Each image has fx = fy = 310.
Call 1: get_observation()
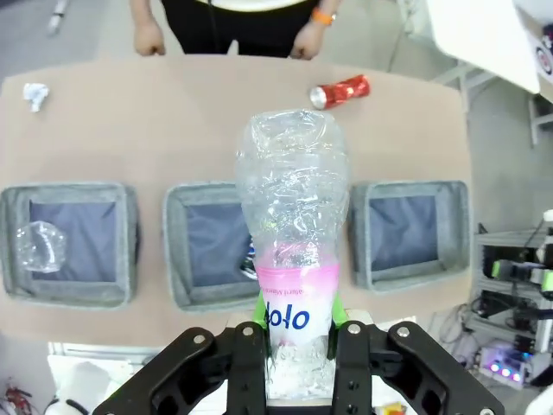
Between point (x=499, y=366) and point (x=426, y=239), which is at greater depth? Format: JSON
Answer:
{"answer": "point (x=499, y=366)"}
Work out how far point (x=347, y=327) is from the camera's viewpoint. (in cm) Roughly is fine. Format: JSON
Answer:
{"answer_cm": 11}
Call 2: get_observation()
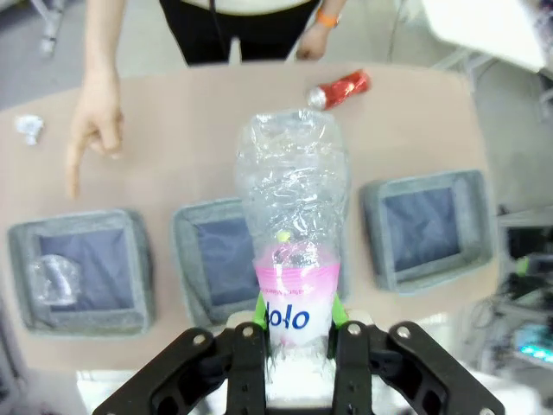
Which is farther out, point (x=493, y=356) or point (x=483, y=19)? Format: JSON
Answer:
{"answer": "point (x=493, y=356)"}
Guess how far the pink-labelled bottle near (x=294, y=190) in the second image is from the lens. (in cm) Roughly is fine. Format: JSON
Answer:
{"answer_cm": 11}
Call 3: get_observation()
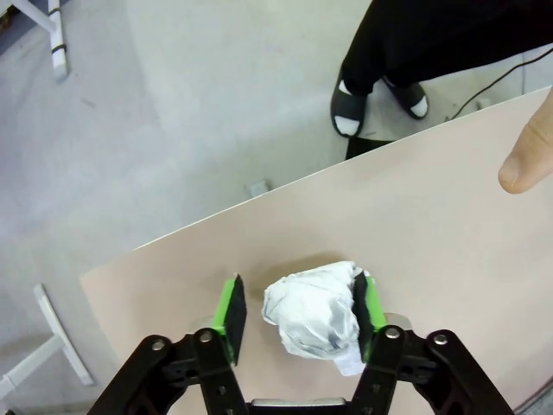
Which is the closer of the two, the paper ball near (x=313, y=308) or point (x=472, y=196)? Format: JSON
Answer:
{"answer": "paper ball near (x=313, y=308)"}
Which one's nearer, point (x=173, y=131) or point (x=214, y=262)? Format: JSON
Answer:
{"answer": "point (x=214, y=262)"}
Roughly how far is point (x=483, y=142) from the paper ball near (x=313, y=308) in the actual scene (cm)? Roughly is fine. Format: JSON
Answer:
{"answer_cm": 14}
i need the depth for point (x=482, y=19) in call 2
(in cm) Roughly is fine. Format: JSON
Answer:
{"answer_cm": 75}
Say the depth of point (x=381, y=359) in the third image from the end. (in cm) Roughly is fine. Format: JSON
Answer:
{"answer_cm": 10}
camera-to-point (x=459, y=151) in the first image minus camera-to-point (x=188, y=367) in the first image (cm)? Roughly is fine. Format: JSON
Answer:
{"answer_cm": 64}
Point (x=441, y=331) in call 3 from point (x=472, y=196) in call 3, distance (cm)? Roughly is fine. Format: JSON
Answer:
{"answer_cm": 10}
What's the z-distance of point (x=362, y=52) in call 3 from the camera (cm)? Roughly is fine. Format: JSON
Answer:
{"answer_cm": 71}
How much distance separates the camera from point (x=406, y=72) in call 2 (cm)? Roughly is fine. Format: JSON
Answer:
{"answer_cm": 66}
